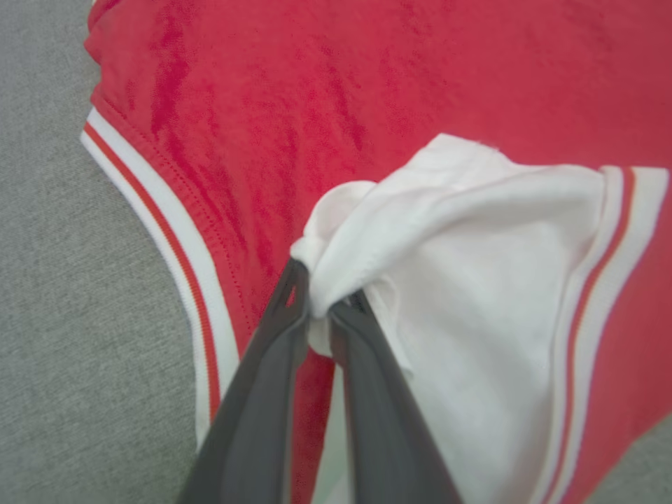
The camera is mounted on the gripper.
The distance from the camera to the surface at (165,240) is 4.8 inches.
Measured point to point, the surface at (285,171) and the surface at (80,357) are 4.0 inches apart.
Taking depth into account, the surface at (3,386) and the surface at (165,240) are 3.3 inches apart.
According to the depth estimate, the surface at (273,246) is 4.7 inches from the camera.
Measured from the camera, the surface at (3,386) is 4.5 inches away.
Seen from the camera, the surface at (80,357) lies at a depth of 4.6 inches.
